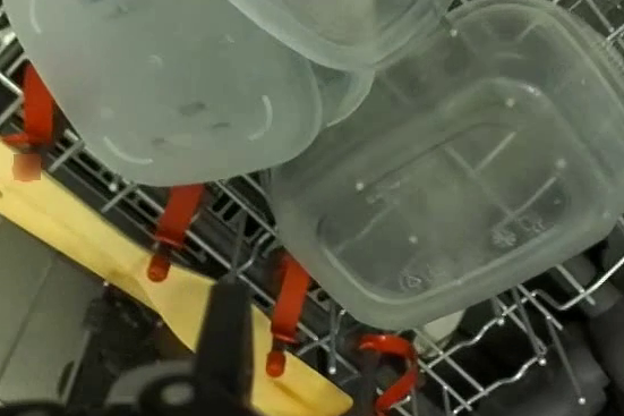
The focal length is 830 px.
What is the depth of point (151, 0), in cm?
36.3
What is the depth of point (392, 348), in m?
0.54
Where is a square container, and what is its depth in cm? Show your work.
Pixel: (471, 180)
Edge pixels: (332, 296), (615, 48)
Size in the image = sqrt((615 - 332)^2 + (296 - 48)^2) = 376 px
Physical size: about 20.2 cm
Depth = focal length * physical size / size in the image = 830 * 20.2 / 376 = 44.6 cm
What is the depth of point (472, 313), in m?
0.59
